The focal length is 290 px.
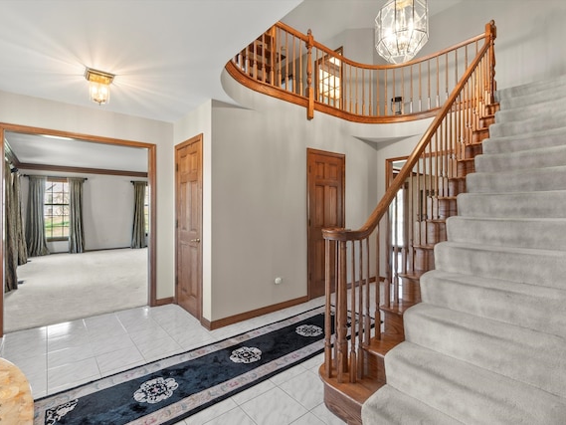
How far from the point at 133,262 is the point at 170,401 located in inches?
240

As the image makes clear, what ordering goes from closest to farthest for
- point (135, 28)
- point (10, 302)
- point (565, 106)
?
point (135, 28) → point (565, 106) → point (10, 302)

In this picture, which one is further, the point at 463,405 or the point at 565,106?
the point at 565,106

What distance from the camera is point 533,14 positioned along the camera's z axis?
469cm

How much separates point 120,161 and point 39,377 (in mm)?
6785

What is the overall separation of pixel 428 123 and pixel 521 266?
3257 mm

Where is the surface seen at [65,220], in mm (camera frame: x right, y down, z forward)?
(-6745, 246, 8831)

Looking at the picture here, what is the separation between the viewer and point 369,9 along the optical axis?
5574 millimetres

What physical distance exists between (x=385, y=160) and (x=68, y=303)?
5413 millimetres

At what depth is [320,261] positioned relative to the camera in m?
4.35

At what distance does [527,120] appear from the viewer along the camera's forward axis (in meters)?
3.09

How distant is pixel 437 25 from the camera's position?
226 inches

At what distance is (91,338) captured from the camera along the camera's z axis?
2933 mm

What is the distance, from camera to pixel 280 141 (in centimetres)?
375

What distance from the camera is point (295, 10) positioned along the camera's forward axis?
5.65 metres

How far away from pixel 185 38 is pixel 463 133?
2995 millimetres

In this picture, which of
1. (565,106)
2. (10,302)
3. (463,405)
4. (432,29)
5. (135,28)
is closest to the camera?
(463,405)

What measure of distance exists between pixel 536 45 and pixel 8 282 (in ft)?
29.7

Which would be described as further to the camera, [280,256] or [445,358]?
[280,256]

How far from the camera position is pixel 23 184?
8.02 m

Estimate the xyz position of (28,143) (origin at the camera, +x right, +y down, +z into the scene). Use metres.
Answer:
(-5.07, -1.37, 5.66)

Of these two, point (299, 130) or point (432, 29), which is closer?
point (299, 130)

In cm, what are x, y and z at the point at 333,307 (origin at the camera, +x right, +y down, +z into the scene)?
(64, 121, 377)
